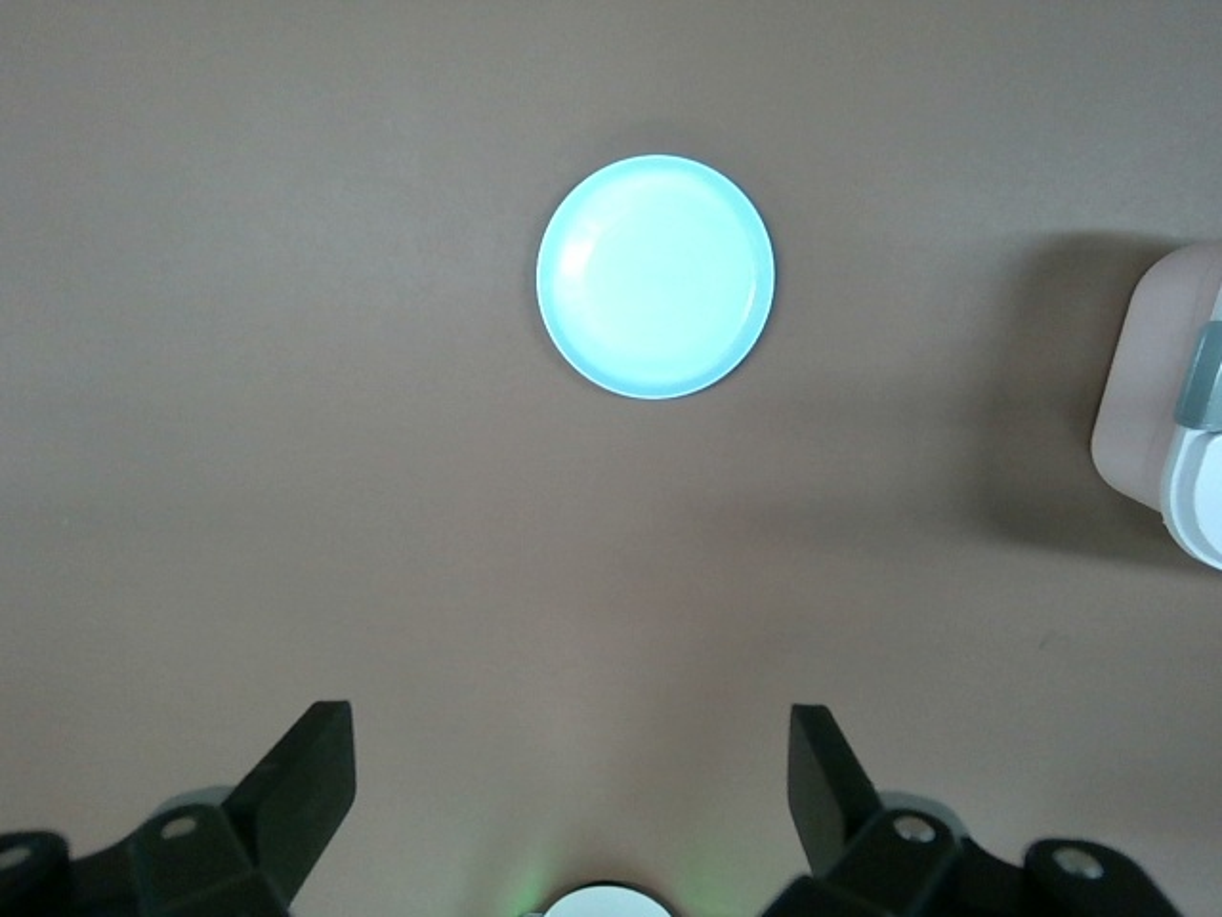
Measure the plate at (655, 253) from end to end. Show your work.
Actual size ~ 18.5 cm
Edges: (655, 155), (655, 398)
Apparent size = 398 - 155 = 243 px
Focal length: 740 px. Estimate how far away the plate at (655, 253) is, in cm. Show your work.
Distance from the camera = focal length * actual size / apparent size = 740 * 18.5 / 243 = 56.3 cm
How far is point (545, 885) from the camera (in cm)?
71.9
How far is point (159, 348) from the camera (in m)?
0.626
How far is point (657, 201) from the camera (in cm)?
57.1
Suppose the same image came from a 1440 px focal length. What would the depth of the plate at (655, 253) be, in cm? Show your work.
Distance from the camera = focal length * actual size / apparent size = 1440 * 18.5 / 243 = 109.6 cm
